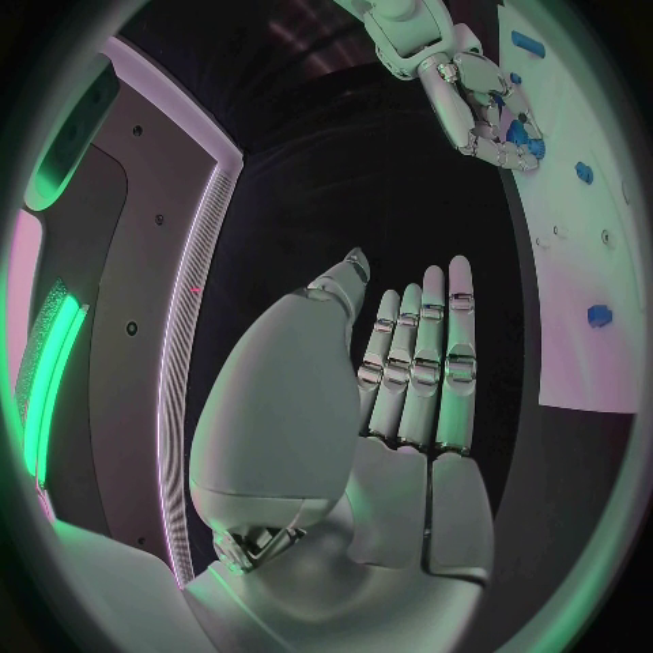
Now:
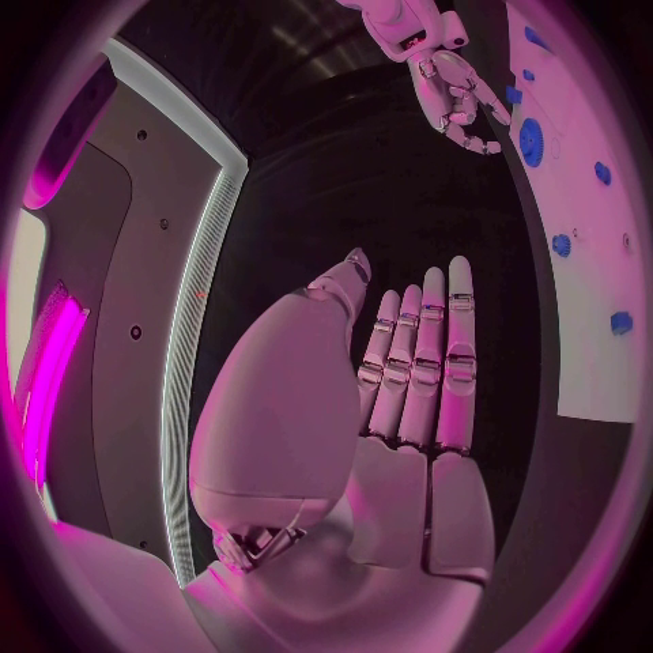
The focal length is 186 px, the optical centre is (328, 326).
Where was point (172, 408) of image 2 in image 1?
[168, 405]
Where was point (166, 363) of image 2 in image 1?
[162, 359]
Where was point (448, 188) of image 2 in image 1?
[442, 186]
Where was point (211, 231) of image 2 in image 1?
[206, 227]
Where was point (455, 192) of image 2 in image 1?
[448, 190]
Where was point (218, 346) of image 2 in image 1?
[214, 341]
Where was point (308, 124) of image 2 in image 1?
[303, 120]
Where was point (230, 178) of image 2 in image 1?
[225, 174]
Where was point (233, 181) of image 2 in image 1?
[228, 177]
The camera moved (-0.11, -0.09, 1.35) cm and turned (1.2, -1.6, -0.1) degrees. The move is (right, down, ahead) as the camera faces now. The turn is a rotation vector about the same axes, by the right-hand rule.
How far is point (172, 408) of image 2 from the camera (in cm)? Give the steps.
In image 1: (168, 405)
Lens distortion: too large to triangulate
Depth: about 99.9 cm
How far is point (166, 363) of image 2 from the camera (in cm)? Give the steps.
In image 1: (162, 359)
Lens distortion: too large to triangulate
Depth: about 103.5 cm
